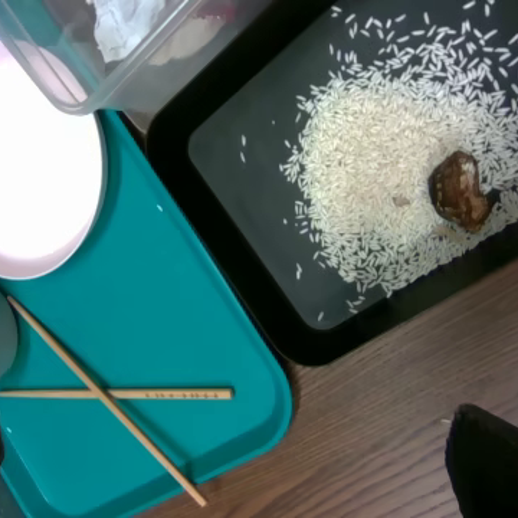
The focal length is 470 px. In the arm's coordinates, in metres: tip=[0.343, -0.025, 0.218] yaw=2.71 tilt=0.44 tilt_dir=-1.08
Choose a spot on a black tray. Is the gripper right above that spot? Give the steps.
Black tray: at (307, 344)
Spot straight below the gripper: (345, 258)
Error right in the image ≈ -0.021 m
Error up in the image ≈ -0.058 m
Image right, in the arm's axes = (cos(yaw), sin(yaw)) = (cos(2.71), sin(2.71)) = (-0.908, 0.418)
Image up, in the arm's axes = (-sin(yaw), cos(yaw)) = (-0.418, -0.908)
Move = error right × image right + error up × image up = -0.021 × (-0.908, 0.418) + (-0.058) × (-0.418, -0.908) = (0.043, 0.044) m
Goal = tip + move = (0.343, -0.025) + (0.043, 0.044) = (0.386, 0.019) m
Length of the move = √(0.043² + 0.044²) = 0.062 m
Lined up (within 0.02 m)? 0.062 ≥ 0.02, so no
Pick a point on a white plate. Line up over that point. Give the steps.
White plate: at (13, 153)
Spot straight below the gripper: (345, 258)
Error right in the image ≈ -0.271 m
Error up in the image ≈ 0.070 m
Image right, in the arm's axes = (cos(yaw), sin(yaw)) = (cos(2.71), sin(2.71)) = (-0.908, 0.418)
Image up, in the arm's axes = (-sin(yaw), cos(yaw)) = (-0.418, -0.908)
Move = error right × image right + error up × image up = -0.271 × (-0.908, 0.418) + 0.070 × (-0.418, -0.908) = (0.217, -0.177) m
Goal = tip + move = (0.343, -0.025) + (0.217, -0.177) = (0.560, -0.202) m
Length of the move = √(0.217² + (-0.177)²) = 0.280 m
Lined up to begin with (within 0.02 m)? 0.280 ≥ 0.02, so no
